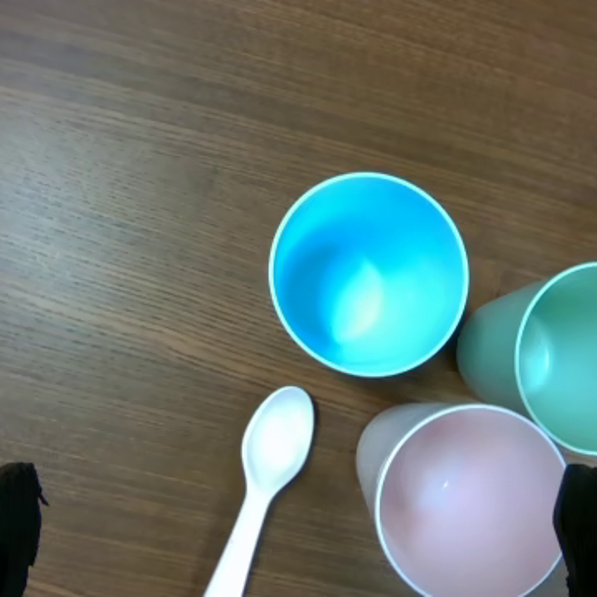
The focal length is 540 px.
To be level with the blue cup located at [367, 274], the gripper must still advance 0.19 metres.
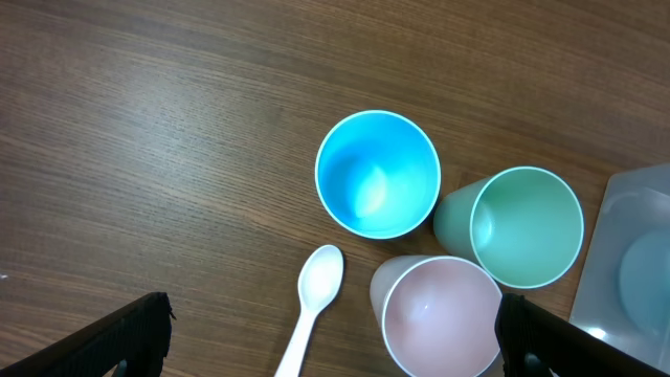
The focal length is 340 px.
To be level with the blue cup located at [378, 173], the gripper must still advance 0.19 metres.
